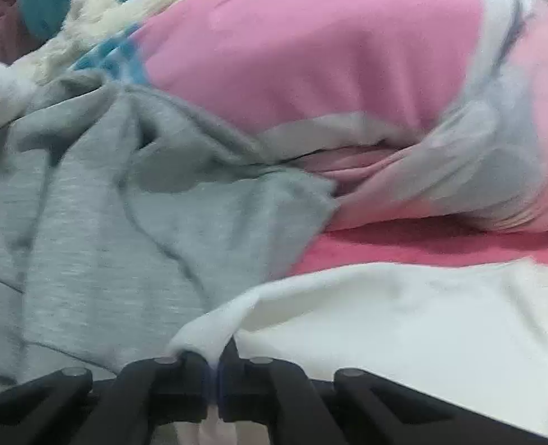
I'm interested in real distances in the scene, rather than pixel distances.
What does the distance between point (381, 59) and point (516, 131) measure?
0.486ft

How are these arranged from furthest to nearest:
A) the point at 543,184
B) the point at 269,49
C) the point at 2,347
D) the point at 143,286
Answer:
the point at 543,184 → the point at 269,49 → the point at 143,286 → the point at 2,347

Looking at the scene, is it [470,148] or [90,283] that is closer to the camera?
[90,283]

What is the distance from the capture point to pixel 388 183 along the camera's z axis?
1.145 ft

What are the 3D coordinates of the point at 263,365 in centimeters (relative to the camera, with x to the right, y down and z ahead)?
(-0.2, 3.6, 10.2)

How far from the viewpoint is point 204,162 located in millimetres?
297

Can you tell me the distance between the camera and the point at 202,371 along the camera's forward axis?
10.1cm

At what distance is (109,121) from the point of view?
0.780ft

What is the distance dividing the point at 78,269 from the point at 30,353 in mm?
51

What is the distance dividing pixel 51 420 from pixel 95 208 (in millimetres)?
173

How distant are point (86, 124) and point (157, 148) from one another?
0.050m

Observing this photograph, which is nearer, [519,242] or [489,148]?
[489,148]

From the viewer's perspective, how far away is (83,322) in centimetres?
18.2

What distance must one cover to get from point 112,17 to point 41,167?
0.462 ft

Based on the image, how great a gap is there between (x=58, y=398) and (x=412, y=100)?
323 millimetres

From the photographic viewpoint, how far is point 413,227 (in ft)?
1.425

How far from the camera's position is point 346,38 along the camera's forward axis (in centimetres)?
28.3

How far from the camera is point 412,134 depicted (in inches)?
13.37

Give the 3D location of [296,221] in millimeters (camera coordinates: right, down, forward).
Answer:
(19, -1, 344)

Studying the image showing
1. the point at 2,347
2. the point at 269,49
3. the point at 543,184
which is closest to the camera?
the point at 2,347

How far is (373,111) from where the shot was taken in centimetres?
32.2

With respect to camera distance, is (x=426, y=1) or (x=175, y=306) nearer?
(x=175, y=306)

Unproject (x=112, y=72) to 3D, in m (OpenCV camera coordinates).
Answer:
(-0.109, -0.106, 0.261)
